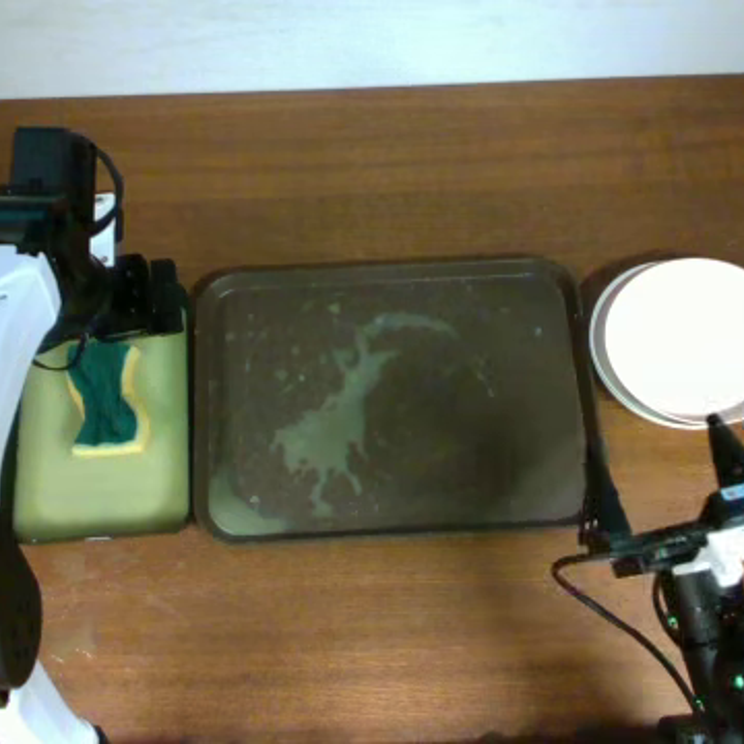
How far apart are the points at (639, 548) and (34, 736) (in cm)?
41.7
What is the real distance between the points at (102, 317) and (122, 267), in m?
0.050
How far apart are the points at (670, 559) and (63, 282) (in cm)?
45.3
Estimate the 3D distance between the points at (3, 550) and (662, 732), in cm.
52.6
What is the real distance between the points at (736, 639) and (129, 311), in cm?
51.0
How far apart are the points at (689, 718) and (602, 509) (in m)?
0.182
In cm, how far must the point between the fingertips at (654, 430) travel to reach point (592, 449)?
5.2
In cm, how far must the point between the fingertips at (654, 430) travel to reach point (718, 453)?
5.6
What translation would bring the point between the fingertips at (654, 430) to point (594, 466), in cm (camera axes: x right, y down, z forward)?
-4.9, 2.5, -1.3
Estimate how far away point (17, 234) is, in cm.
57.8
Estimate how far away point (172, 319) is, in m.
0.786
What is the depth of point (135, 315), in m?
0.767
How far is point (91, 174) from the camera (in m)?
0.698
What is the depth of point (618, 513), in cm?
66.9
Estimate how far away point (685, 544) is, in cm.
65.9
